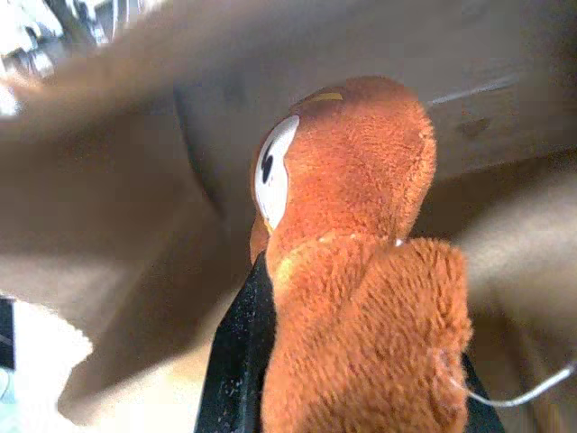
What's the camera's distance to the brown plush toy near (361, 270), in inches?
2.3 in from the camera.
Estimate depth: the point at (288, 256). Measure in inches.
Close to 2.5 in.
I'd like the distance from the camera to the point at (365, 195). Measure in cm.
Roughly 6.5 cm.
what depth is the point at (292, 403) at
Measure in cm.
I'd say 5.4 cm.
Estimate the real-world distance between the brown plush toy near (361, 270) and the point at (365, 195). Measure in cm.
My estimate is 1.5 cm.
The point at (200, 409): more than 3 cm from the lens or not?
yes
